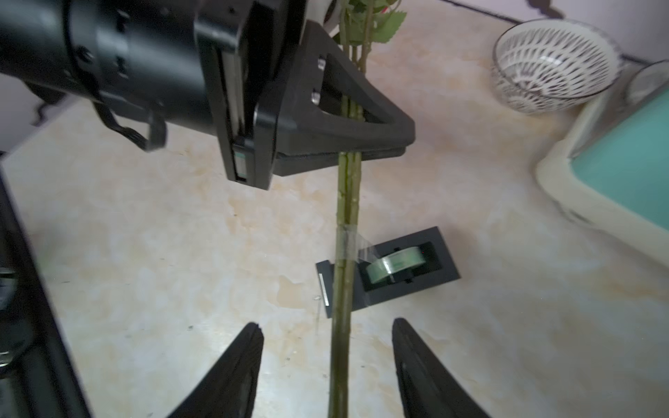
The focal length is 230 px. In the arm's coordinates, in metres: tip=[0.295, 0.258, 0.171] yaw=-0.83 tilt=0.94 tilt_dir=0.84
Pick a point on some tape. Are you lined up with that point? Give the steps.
Tape: at (394, 266)
Spot straight below the gripper: (330, 334)
Offset right in the image ≈ 0.042 m
Offset up in the image ≈ 0.044 m
Image right, in the arm's axes = (cos(yaw), sin(yaw)) = (cos(-0.83), sin(-0.83)) = (0.675, -0.738)
Image up, in the arm's axes = (-sin(yaw), cos(yaw)) = (0.738, 0.675)
Move = offset right × image right + offset up × image up = 0.042 × (0.675, -0.738) + 0.044 × (0.738, 0.675) = (0.061, -0.001) m
Target = tip + move = (0.295, 0.258) + (0.061, -0.001) = (0.356, 0.257) m
Length of the move = √(0.061² + (-0.001)²) = 0.061 m
Lined up (within 0.02 m)? 0.061 ≥ 0.02, so no
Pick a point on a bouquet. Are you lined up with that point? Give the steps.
Bouquet: at (347, 202)
Spot straight below the gripper: (330, 334)
Offset right in the image ≈ 0.009 m
Offset up in the image ≈ 0.058 m
Image right, in the arm's axes = (cos(yaw), sin(yaw)) = (cos(-0.83), sin(-0.83)) = (0.675, -0.738)
Image up, in the arm's axes = (-sin(yaw), cos(yaw)) = (0.738, 0.675)
Move = offset right × image right + offset up × image up = 0.009 × (0.675, -0.738) + 0.058 × (0.738, 0.675) = (0.049, 0.033) m
Target = tip + move = (0.295, 0.258) + (0.049, 0.033) = (0.344, 0.291) m
Length of the move = √(0.049² + 0.033²) = 0.059 m
Lined up (within 0.02 m)? 0.059 ≥ 0.02, so no
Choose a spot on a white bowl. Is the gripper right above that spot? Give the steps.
White bowl: at (554, 61)
Spot straight below the gripper: (330, 334)
Offset right in the image ≈ 0.266 m
Offset up in the image ≈ 0.279 m
Image right, in the arm's axes = (cos(yaw), sin(yaw)) = (cos(-0.83), sin(-0.83)) = (0.675, -0.738)
Image up, in the arm's axes = (-sin(yaw), cos(yaw)) = (0.738, 0.675)
Move = offset right × image right + offset up × image up = 0.266 × (0.675, -0.738) + 0.279 × (0.738, 0.675) = (0.385, -0.008) m
Target = tip + move = (0.295, 0.258) + (0.385, -0.008) = (0.680, 0.250) m
Length of the move = √(0.385² + (-0.008)²) = 0.385 m
Lined up (within 0.02 m)? 0.385 ≥ 0.02, so no
